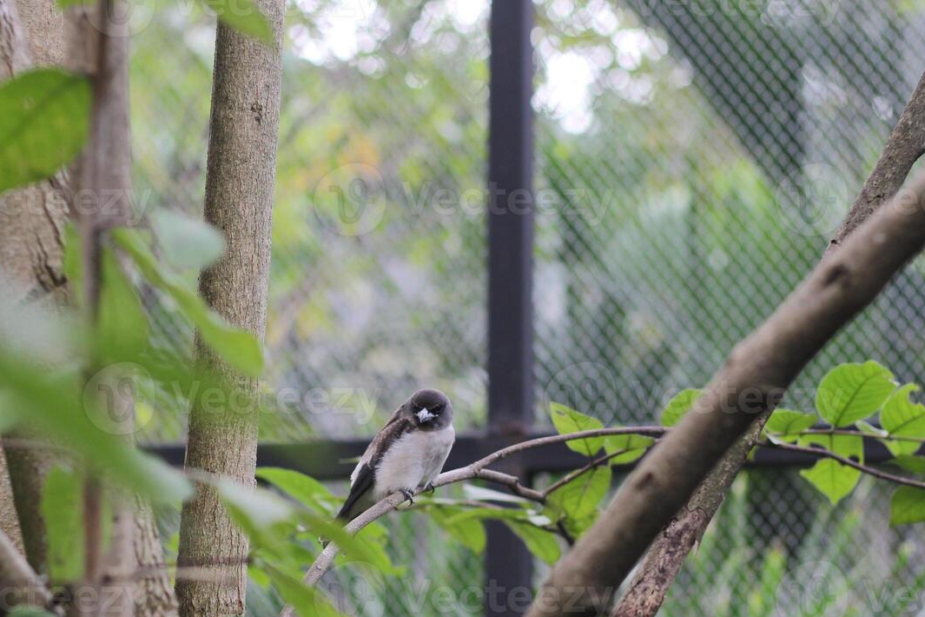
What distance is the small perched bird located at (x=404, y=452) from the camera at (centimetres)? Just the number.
114.0
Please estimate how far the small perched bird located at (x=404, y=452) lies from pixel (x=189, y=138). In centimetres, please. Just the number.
27.2
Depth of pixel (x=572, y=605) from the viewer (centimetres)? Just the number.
53.8
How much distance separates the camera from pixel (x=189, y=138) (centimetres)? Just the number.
113.5
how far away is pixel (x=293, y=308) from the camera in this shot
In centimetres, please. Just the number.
112.8
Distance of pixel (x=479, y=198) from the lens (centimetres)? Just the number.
108.7
